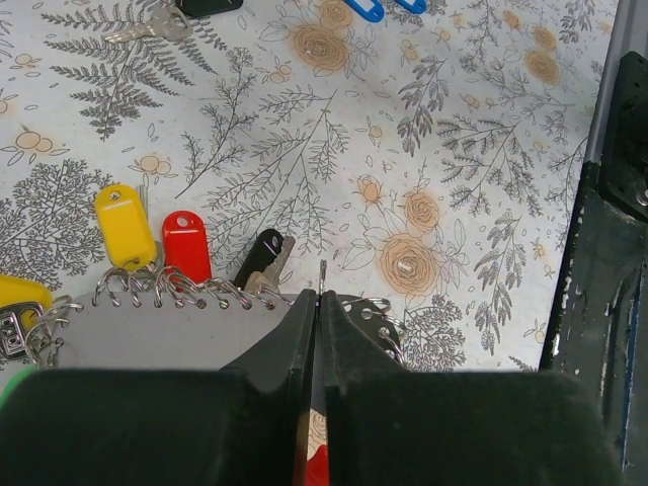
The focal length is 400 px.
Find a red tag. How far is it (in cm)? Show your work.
Position in the image: (183, 228)
Edges: (165, 250), (206, 244)
Size in the image = √((206 - 165)² + (250 - 244)²) = 41 px
Physical size ≈ 2.0 cm
Distance = focal length · physical size / size in the image = 400 · 2.0 / 41 = 19.5 cm
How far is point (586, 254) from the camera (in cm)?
29.6
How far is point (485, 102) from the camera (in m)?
0.320
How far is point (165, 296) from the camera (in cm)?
16.5
